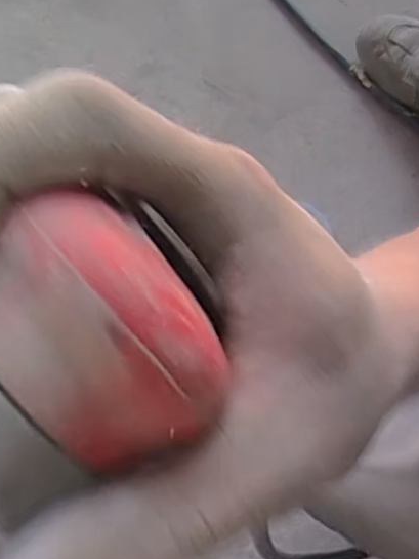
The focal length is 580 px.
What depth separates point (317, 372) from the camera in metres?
0.131

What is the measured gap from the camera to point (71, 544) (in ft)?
0.344

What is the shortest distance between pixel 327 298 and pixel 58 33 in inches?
27.25

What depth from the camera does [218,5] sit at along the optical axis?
0.712m

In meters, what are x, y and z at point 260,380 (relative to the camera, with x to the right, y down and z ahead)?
(0.011, 0.020, 0.126)

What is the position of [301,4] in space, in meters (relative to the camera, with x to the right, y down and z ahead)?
(0.123, -0.366, 0.719)

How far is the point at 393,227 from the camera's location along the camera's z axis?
2.285 feet

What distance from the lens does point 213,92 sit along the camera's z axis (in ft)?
2.283

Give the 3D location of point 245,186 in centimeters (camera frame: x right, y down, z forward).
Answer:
(0.8, -2.1, 12.7)

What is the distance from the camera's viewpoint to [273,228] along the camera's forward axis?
0.129 meters

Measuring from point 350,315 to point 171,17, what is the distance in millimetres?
670

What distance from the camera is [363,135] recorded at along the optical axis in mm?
691

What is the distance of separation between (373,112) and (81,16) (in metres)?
0.390

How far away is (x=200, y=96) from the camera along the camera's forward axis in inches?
27.43

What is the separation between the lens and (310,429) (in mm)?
128
